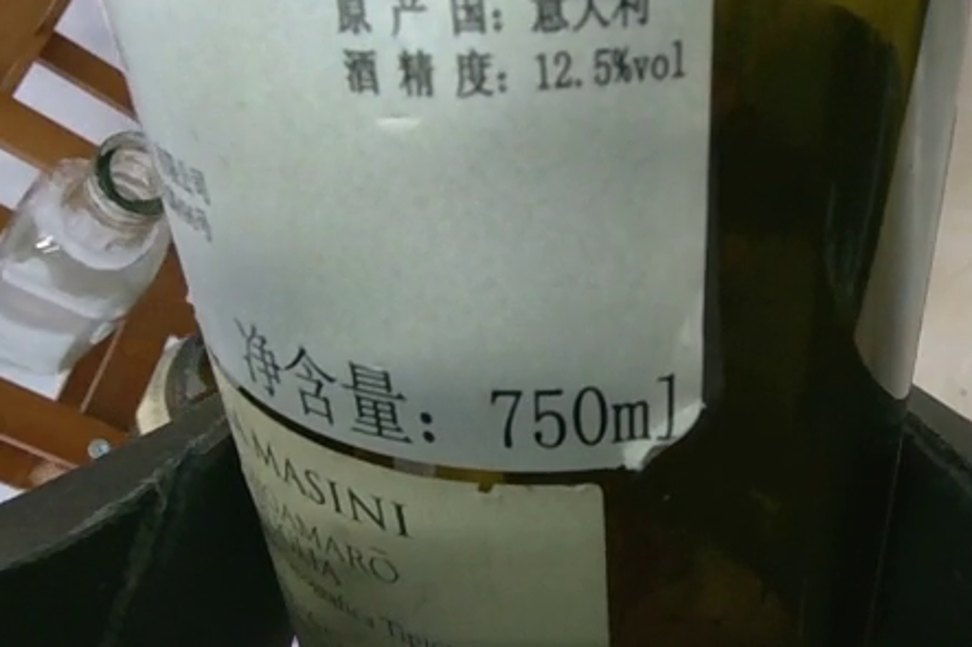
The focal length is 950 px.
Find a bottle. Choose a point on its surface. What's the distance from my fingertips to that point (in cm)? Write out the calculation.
Where the fingertips would meet: at (579, 375), depth ≈ 14.9 cm
Bottle: at (75, 257), depth ≈ 34.1 cm
Ahead = object depth - fingertip depth = 34.1 - 14.9 = 19.2 cm
Right of the fingertips ≈ -18.2 cm
Down from the fingertips ≈ -1.7 cm
Distance = √(ahead² + right² + down²) = √(19.2² + (-18.2)² + (-1.7)²) = 26.5 cm
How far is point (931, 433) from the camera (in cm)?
10.6
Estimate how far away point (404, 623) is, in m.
0.079
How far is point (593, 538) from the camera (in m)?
0.073
